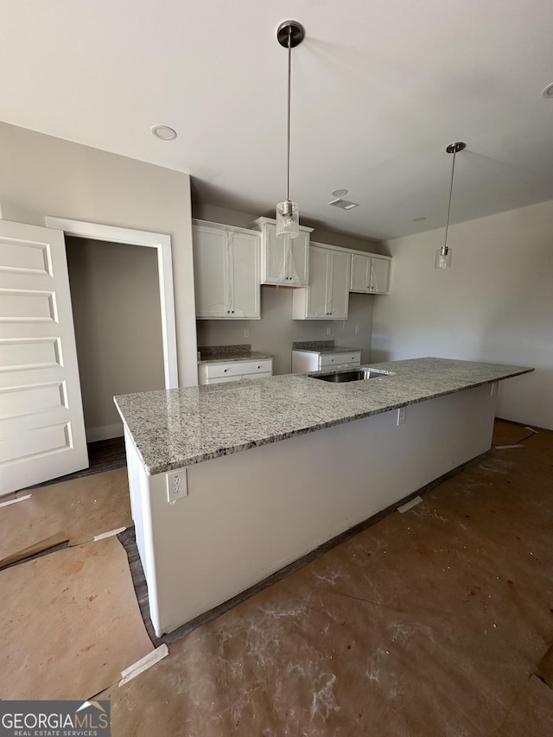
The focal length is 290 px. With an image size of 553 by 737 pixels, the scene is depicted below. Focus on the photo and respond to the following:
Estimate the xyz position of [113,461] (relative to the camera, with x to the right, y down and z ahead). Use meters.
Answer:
(-1.59, 0.91, 2.83)

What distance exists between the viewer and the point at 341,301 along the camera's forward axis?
461 cm

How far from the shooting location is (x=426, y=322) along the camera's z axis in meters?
4.74

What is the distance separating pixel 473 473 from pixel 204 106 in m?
3.59

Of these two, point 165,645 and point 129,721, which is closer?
point 129,721

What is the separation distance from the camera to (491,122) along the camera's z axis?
80.4 inches

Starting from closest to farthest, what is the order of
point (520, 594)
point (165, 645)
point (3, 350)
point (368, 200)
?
point (165, 645) → point (520, 594) → point (3, 350) → point (368, 200)

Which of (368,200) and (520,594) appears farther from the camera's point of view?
(368,200)

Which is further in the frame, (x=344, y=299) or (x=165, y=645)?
(x=344, y=299)

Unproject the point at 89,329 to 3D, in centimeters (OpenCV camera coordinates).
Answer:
(-205, -43, 319)

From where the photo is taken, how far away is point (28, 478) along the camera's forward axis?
2.36m

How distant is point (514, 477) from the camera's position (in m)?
2.60

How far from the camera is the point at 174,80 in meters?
1.71

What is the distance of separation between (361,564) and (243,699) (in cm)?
86

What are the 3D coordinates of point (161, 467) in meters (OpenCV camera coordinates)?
(-0.37, 0.32, 0.94)

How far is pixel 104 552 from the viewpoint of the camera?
1.74 metres

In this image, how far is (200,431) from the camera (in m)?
1.22

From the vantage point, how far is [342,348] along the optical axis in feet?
16.0

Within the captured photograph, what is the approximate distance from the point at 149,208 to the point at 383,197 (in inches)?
99.6

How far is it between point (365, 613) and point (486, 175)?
146 inches

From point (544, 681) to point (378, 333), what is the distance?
191 inches

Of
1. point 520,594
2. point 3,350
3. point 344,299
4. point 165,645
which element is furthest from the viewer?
point 344,299

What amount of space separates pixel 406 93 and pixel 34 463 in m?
3.78
